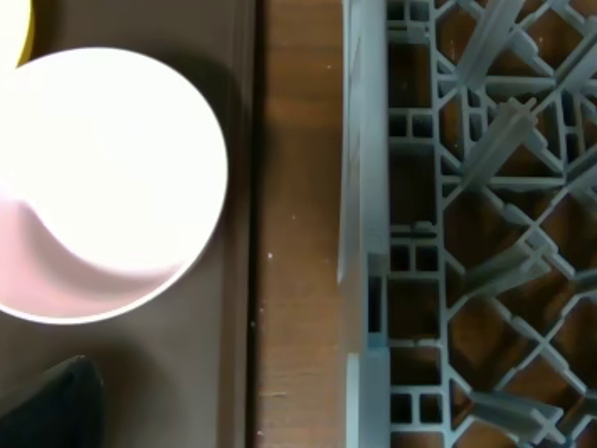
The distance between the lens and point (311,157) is 28.4 cm.
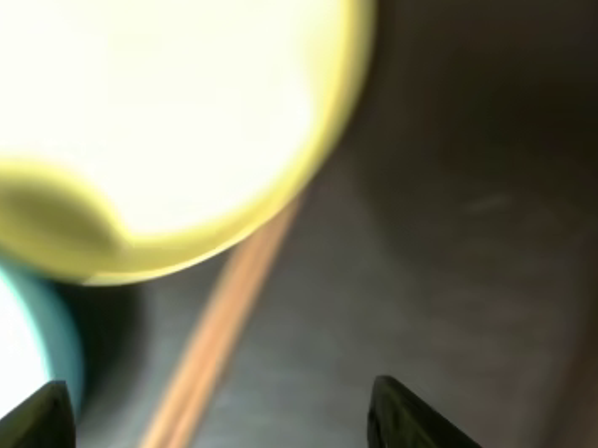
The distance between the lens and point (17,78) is 22.0 cm.
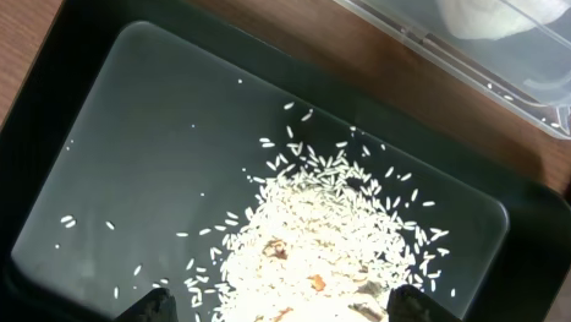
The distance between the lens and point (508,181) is 20.5 cm.
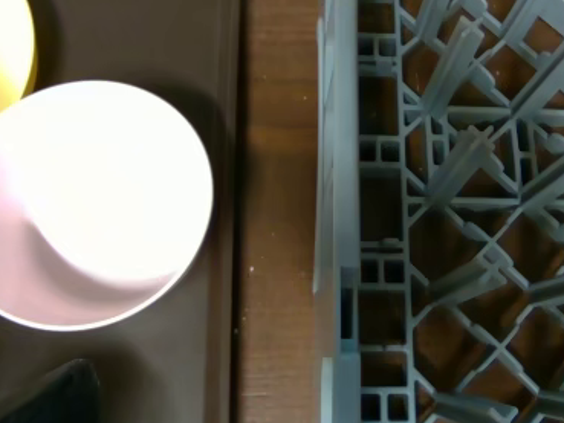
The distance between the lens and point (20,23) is 30.0 cm.
